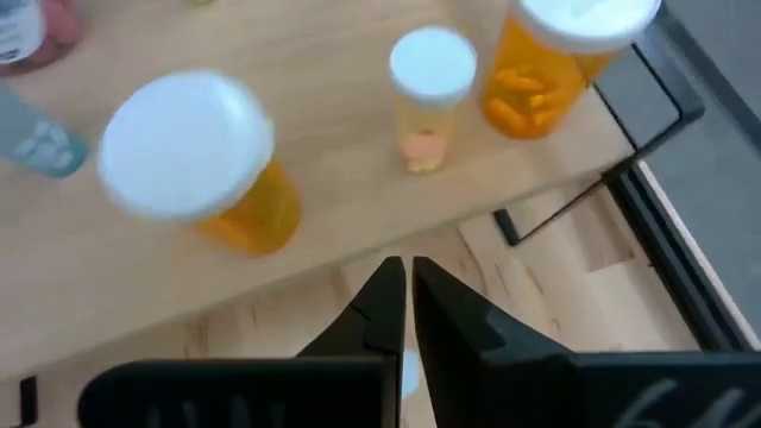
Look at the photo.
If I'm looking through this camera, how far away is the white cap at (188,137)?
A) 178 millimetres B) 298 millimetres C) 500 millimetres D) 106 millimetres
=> D)
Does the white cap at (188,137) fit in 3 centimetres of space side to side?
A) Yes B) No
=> B)
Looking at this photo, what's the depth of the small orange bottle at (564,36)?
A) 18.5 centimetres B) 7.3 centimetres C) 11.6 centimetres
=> C)
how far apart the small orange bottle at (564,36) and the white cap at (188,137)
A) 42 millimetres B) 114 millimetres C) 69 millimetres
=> B)
